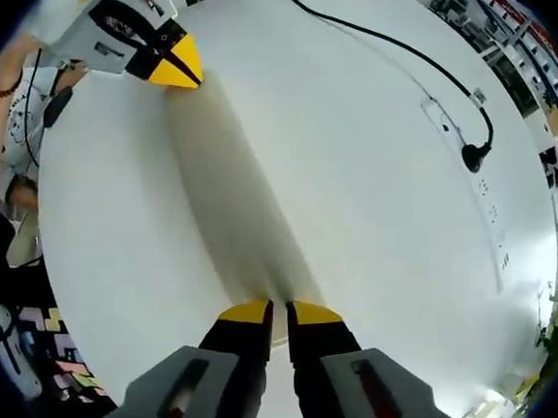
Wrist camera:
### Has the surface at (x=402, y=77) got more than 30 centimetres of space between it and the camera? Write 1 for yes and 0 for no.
0

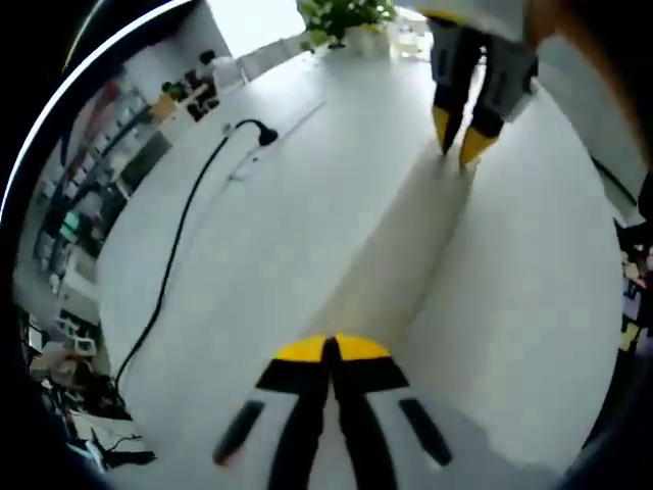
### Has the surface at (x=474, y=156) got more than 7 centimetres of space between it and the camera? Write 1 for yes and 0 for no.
1

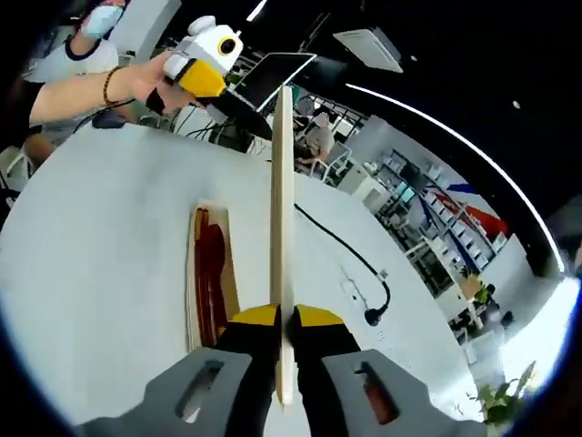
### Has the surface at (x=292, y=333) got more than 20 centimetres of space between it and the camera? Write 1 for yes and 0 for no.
0

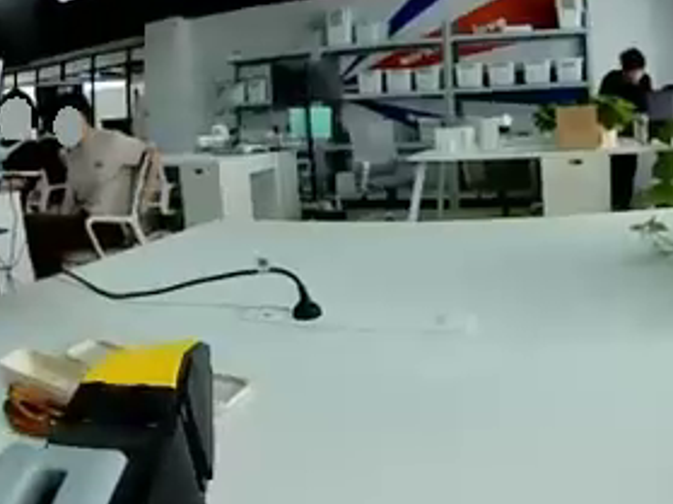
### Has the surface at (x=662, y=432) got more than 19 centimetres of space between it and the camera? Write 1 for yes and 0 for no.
1

